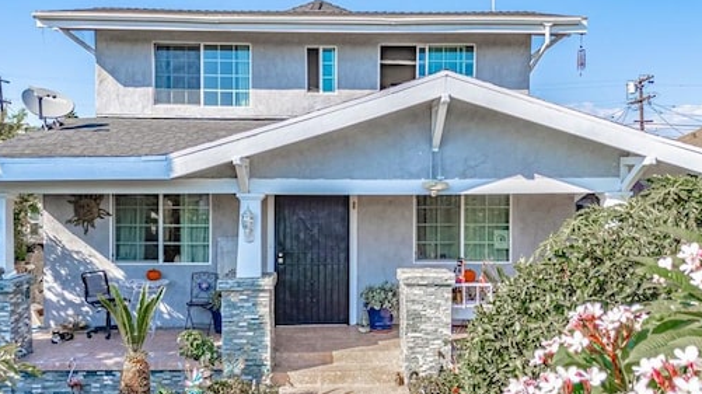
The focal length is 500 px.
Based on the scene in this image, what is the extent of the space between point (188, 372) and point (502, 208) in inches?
274

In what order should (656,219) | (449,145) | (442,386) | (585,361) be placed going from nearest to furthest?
(585,361) → (656,219) → (442,386) → (449,145)

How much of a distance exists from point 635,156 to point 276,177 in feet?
19.9

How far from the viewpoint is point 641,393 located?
194 centimetres

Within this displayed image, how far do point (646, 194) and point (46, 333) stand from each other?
10.4 m

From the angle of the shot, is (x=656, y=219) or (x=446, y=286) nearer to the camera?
(x=656, y=219)

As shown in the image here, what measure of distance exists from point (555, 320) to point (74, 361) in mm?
7286

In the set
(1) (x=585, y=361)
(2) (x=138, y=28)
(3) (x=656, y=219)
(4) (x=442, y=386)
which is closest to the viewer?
(1) (x=585, y=361)

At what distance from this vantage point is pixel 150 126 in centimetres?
1028

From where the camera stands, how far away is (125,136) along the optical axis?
9.28 meters

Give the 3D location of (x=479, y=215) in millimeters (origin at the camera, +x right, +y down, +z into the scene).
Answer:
(2742, 394, 10630)

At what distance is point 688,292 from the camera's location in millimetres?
2421

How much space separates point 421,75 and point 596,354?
9.72 meters

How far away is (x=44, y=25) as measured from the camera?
35.0 feet

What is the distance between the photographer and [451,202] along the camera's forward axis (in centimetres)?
1056

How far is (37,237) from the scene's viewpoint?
15.1 metres

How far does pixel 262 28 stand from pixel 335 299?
19.7ft

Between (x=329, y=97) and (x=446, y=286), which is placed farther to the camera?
(x=329, y=97)

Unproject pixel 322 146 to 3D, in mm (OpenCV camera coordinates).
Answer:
(-469, -837, 8346)

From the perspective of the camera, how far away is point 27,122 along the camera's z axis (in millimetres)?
16976

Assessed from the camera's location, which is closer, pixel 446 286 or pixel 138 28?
pixel 446 286

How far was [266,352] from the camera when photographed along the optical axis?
7.52 meters

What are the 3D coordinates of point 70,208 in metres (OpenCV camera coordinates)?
(-5.73, 0.23, 10.09)
